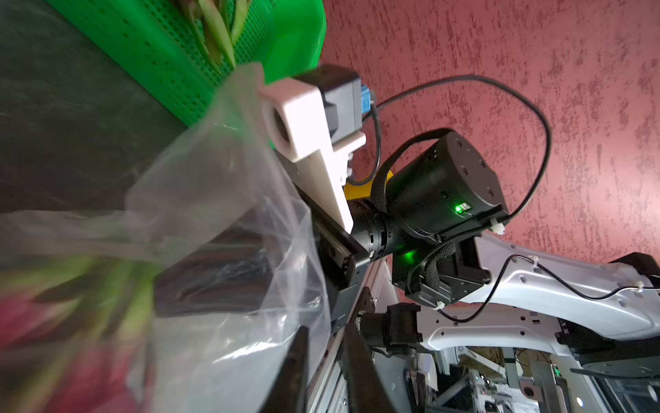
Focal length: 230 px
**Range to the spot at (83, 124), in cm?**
18.4 centimeters

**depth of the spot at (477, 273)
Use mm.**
215 millimeters

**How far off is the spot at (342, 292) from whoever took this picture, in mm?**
133 millimeters

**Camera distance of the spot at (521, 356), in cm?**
69.2 centimeters

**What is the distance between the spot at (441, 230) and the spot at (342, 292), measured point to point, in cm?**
9.3 centimeters

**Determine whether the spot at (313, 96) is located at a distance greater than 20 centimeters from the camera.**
Nope

